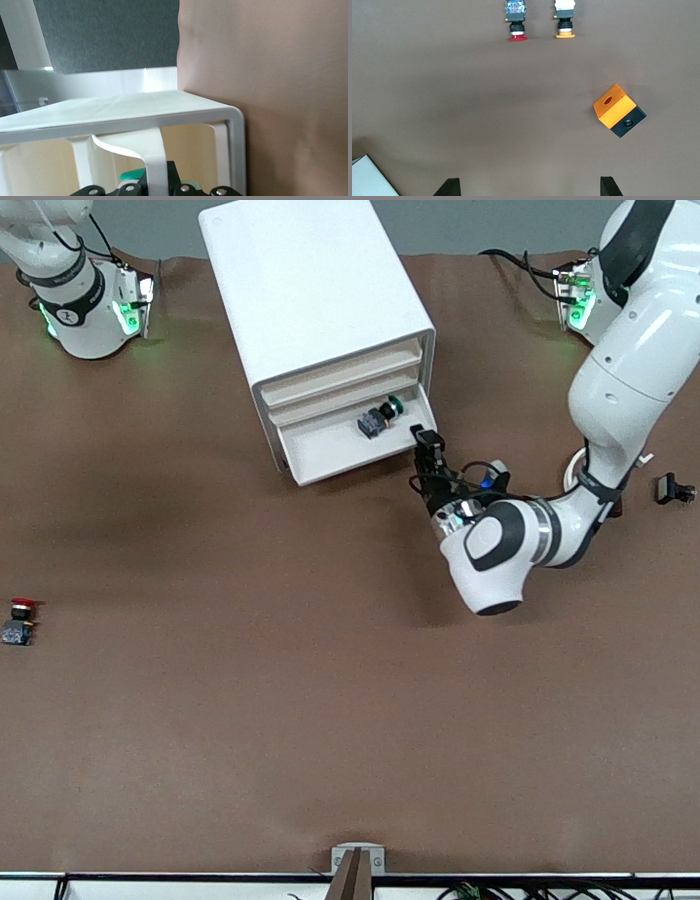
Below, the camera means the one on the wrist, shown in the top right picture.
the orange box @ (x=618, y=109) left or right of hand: Right.
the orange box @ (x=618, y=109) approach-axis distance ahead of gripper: 30.1 cm.
